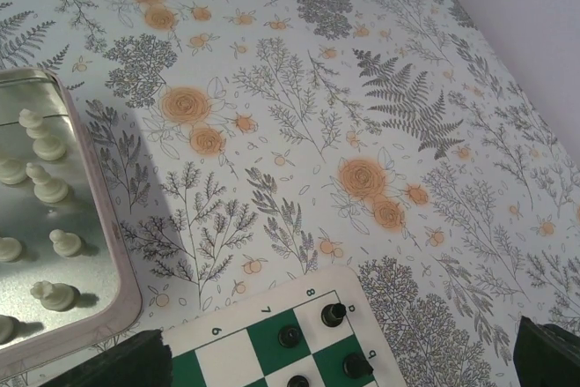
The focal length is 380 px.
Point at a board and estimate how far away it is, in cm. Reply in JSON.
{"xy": [233, 365], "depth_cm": 26.3}
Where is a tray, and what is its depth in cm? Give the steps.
Pixel: (5, 92)
Endpoints: (54, 76), (54, 358)
Apparent size = 358 − 76 = 282 px
Actual size ≈ 18.8 cm
Distance = focal length × actual size / apparent size = 380 × 18.8 / 282 = 25.3 cm
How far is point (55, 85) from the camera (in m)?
0.267
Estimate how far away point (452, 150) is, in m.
0.397
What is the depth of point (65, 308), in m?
0.249
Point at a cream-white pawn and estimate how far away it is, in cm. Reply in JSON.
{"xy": [49, 189], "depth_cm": 26.8}
